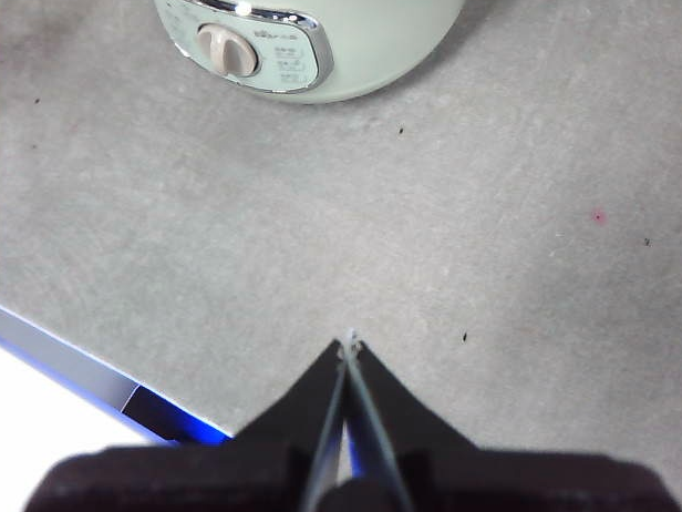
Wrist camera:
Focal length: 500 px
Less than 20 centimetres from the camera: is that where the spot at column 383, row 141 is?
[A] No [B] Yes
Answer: [A] No
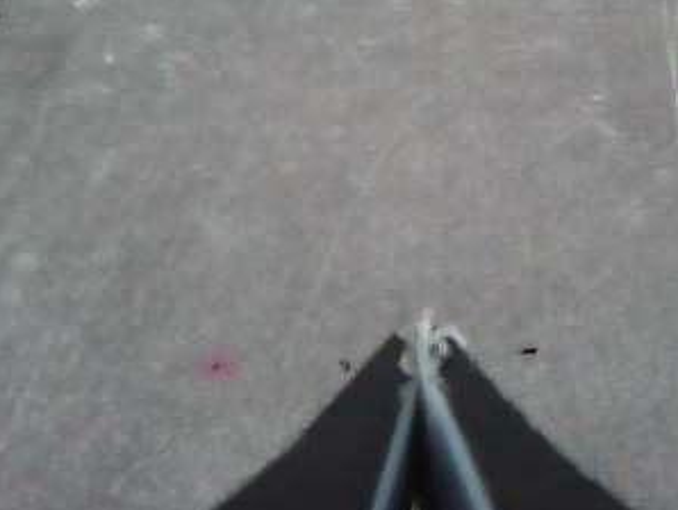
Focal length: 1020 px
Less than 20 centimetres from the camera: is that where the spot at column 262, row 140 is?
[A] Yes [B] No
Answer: [B] No
